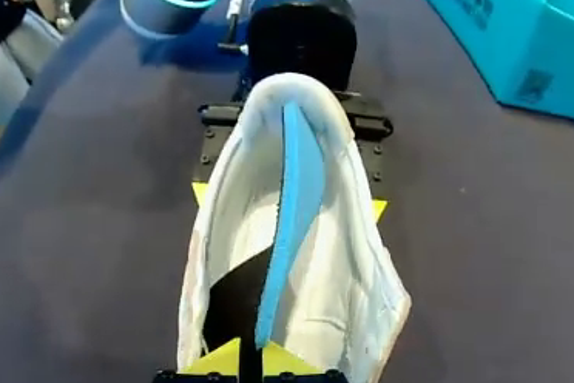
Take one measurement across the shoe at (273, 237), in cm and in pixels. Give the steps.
Actual size: about 8.4 cm
Edges: (198, 214), (399, 277)
Size in pixels = sqrt((399 - 198)^2 + (277 - 214)^2) = 211 px
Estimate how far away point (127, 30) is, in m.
0.42
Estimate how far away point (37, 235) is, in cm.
26.3
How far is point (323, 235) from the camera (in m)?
0.14
